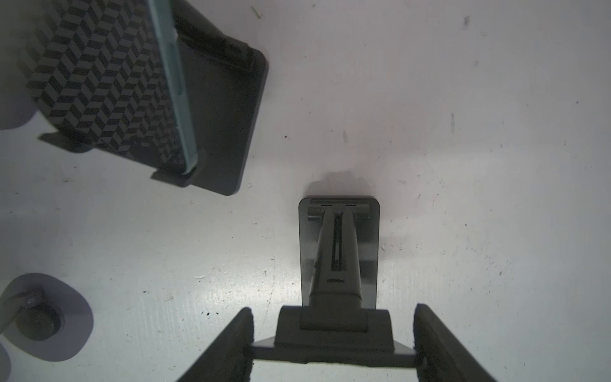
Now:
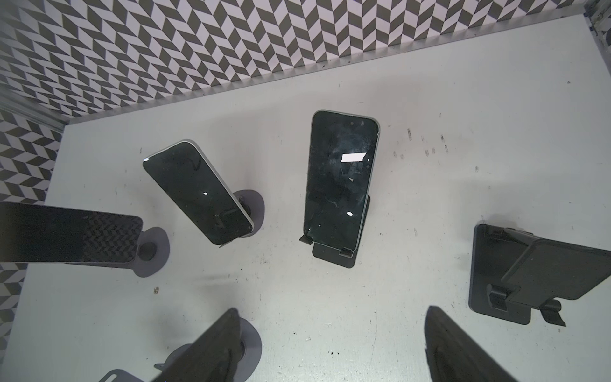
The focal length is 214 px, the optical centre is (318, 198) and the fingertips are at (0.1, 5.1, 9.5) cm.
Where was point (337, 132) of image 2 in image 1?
out of view
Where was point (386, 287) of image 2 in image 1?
[288, 225]
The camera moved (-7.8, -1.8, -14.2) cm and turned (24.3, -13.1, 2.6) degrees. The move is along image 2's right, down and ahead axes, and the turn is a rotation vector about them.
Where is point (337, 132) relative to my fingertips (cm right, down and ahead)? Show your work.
Match in image 1: out of view, so can't triangulate
Estimated depth ≈ 21.9 cm
Right of the camera ≈ 1.9 cm
Down from the camera ≈ -6.3 cm
From the fingertips = (right, down, depth) − fingertips = (1.9, -6.3, 21.9) − (0.1, 5.1, 9.5) = (1.8, -11.4, 12.4) cm
Is that point where the fingertips would close? no
